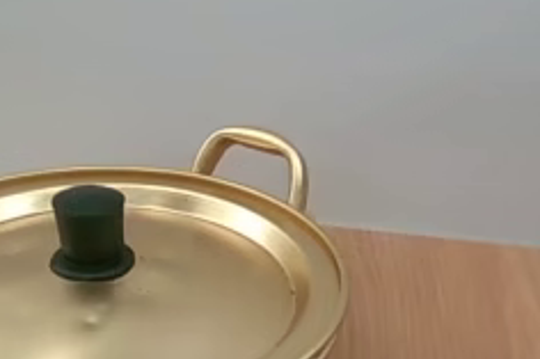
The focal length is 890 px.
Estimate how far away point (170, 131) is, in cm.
48.4
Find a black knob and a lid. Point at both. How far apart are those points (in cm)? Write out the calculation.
Black knob: at (92, 252), depth ≈ 28.2 cm
Lid: at (83, 302), depth ≈ 27.4 cm
Difference in the image plane ≈ 1.6 cm
Depth difference = 28.2 - 27.4 = 0.8 cm
Distance = sqrt(difference in the image plane^2 + depth difference^2) = sqrt(1.6^2 + 0.8^2) = 1.8 cm
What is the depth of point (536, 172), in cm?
48.3
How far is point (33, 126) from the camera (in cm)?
48.7
